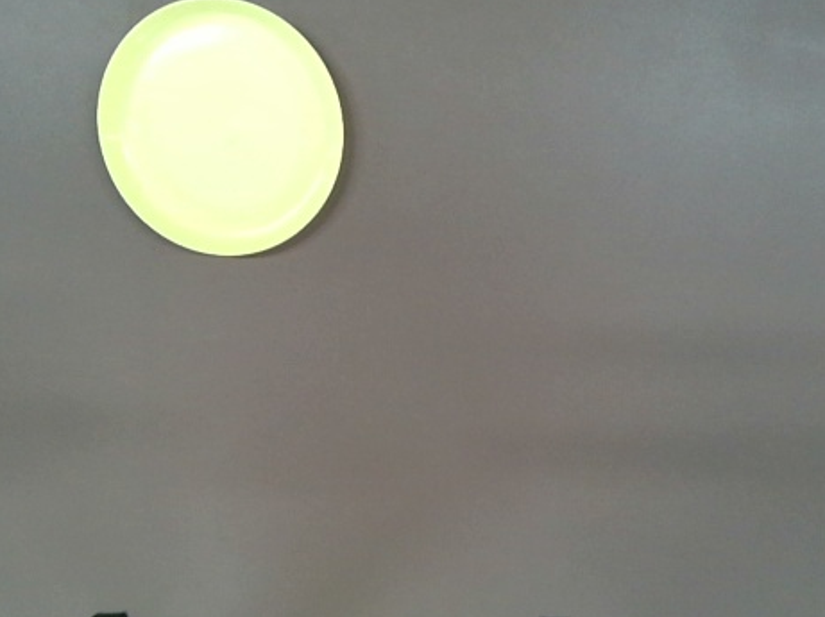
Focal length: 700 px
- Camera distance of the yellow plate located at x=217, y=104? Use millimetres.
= 527
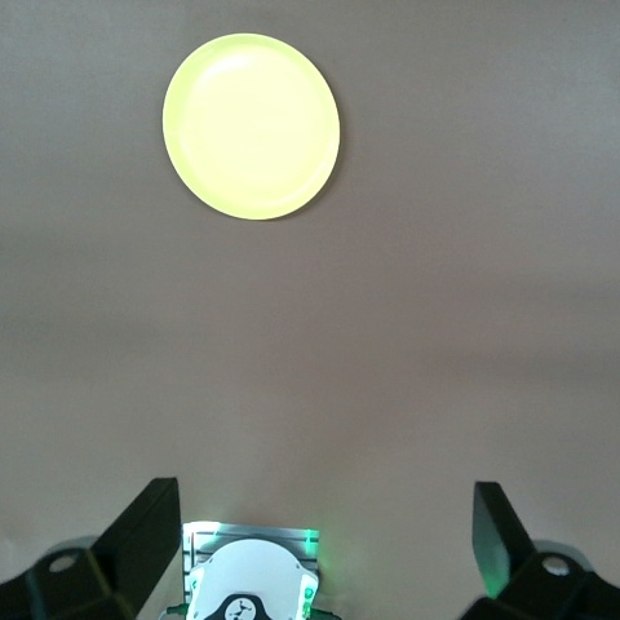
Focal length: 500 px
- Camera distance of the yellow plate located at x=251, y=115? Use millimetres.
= 532
